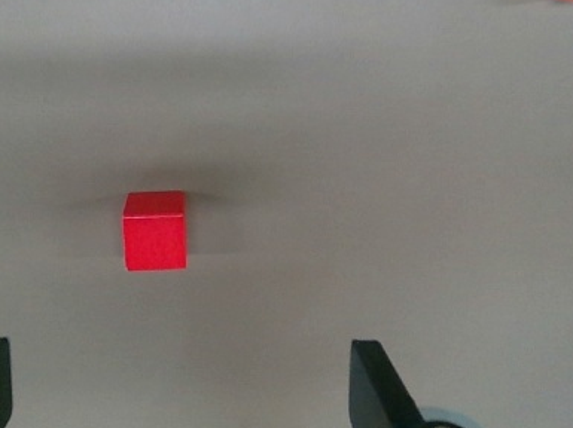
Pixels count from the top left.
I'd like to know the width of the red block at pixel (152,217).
It's about 5 centimetres across.

